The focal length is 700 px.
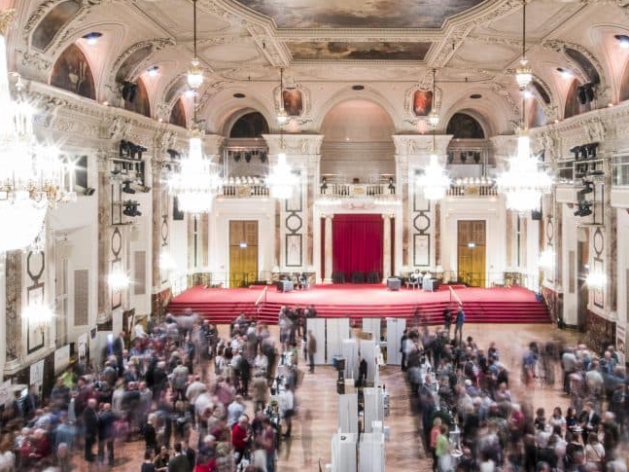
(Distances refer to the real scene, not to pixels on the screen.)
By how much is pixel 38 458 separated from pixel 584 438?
24.8ft

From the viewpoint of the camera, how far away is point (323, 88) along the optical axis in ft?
76.5

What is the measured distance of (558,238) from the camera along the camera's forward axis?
20576mm

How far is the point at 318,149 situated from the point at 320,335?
9.22 meters

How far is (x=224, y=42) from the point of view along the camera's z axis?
17.6 m

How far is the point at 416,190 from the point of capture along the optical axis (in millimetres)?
24253

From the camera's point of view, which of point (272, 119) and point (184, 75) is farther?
point (272, 119)

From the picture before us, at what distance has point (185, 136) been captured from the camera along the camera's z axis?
2233 cm

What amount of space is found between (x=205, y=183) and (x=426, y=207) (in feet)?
42.6

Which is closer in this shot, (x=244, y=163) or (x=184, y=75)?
(x=184, y=75)

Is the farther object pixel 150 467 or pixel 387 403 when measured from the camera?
pixel 387 403

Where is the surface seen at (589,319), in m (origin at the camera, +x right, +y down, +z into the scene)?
(7.23, 2.16, 18.10)

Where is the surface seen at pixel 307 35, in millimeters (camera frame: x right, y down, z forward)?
(-127, -4864, 16760)

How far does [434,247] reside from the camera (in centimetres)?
2455

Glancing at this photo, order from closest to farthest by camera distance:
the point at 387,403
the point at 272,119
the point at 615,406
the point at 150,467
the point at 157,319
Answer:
the point at 150,467 < the point at 615,406 < the point at 387,403 < the point at 157,319 < the point at 272,119

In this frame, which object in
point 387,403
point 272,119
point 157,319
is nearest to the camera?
point 387,403

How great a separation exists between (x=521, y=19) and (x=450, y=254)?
1130 centimetres

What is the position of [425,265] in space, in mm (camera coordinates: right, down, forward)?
(3950, 978, 24579)

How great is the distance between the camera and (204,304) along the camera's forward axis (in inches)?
861

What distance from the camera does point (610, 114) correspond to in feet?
51.3

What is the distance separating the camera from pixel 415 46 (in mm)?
18381

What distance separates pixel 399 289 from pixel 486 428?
1326 cm

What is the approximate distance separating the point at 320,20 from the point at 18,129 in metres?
11.8
